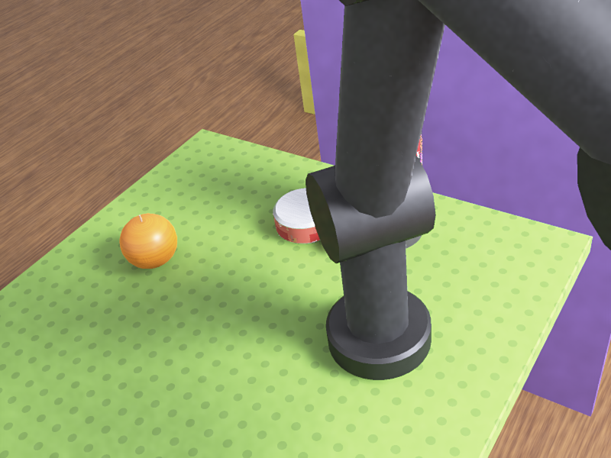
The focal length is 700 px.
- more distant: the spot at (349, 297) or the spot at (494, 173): the spot at (494, 173)
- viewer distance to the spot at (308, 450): 700 millimetres
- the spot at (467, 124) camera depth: 1308 millimetres
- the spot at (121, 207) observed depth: 1051 millimetres
